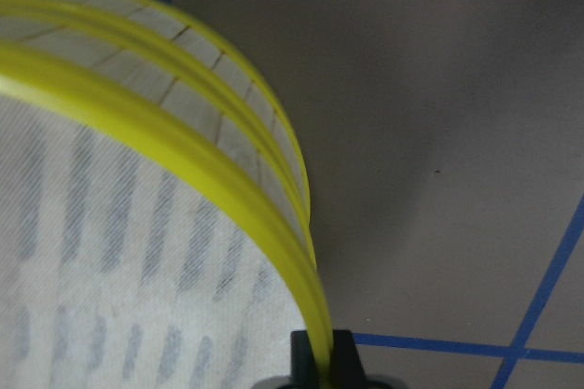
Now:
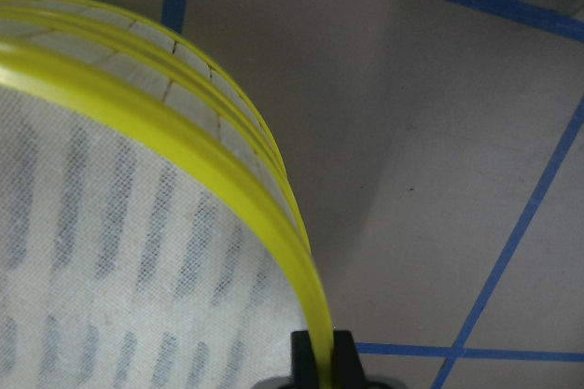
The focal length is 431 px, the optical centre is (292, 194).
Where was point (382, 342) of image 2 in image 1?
[424, 337]
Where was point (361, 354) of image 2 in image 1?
[402, 348]
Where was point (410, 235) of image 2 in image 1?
[444, 221]
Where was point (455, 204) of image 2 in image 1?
[496, 186]
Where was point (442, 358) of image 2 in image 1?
[500, 358]
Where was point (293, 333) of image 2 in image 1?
moved
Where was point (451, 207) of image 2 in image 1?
[490, 189]
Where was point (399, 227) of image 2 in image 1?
[430, 212]
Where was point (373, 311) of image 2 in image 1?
[411, 303]
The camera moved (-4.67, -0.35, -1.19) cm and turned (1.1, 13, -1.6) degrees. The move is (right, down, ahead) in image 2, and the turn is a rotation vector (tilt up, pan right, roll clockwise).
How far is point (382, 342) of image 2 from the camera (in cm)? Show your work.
Same point in image 1: (424, 337)
Lens distortion: small
Corrected for the turn = (424, 337) rotated by (-1.1, -13, 1.6) degrees = (319, 342)
Parallax in x = 319 - 382 = -63 px
Pixels from centre = 319 - 292 = 27 px
Depth = (focal length * move right - pixels from centre * move ahead) / parallax = (431 * (-4.67) - 27 * (-1.19)) / (-63) = (-2012.77 - (-32.13)) / (-63) = -1980.64 / (-63) = 31.4 cm
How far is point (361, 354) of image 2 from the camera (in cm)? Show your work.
Same point in image 1: (402, 348)
Lens distortion: small
Corrected for the turn = (402, 348) rotated by (-1.1, -13, 1.6) degrees = (298, 354)
Parallax in x = 298 - 361 = -63 px
Pixels from centre = 298 - 292 = 6 px
Depth = (focal length * move right - pixels from centre * move ahead) / parallax = (431 * (-4.67) - 6 * (-1.19)) / (-63) = (-2012.77 - (-7.14)) / (-63) = -2005.63 / (-63) = 31.8 cm
